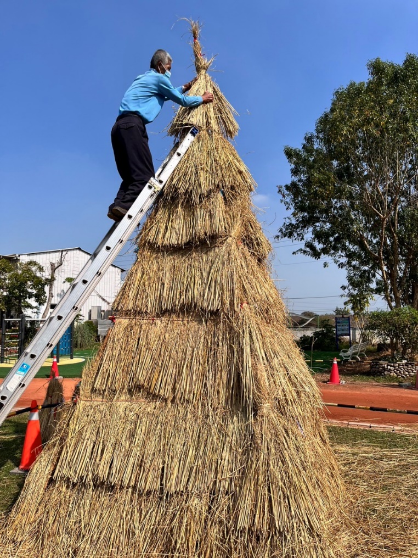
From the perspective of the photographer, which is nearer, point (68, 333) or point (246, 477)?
point (246, 477)

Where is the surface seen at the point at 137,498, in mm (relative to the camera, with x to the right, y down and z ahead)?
(-538, 1665, 3242)

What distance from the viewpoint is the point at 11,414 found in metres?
4.06

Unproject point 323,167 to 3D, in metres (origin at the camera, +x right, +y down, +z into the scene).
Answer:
(4.74, -4.61, 17.66)

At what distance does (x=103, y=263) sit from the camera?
3.65 meters

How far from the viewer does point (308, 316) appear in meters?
32.2

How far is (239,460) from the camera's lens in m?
3.13

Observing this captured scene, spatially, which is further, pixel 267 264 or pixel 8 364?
pixel 8 364

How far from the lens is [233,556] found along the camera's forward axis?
9.55 feet

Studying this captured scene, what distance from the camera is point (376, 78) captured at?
639 inches

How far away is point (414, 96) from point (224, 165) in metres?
14.5

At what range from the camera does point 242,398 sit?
130 inches

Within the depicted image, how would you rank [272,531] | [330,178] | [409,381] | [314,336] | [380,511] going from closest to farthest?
[272,531] → [380,511] → [409,381] → [330,178] → [314,336]

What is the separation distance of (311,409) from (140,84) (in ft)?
11.3

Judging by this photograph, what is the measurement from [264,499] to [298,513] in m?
0.24

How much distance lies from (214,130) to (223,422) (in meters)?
2.84

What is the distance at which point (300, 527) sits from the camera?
291cm

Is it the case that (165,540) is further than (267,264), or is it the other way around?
(267,264)

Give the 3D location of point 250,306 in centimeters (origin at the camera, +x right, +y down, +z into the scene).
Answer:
(36, 24, 367)

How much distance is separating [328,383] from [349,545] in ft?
30.9

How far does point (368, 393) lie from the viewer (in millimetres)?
10234

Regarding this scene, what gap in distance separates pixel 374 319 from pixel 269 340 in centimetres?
1263

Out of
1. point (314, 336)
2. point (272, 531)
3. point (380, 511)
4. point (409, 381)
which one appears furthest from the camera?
point (314, 336)
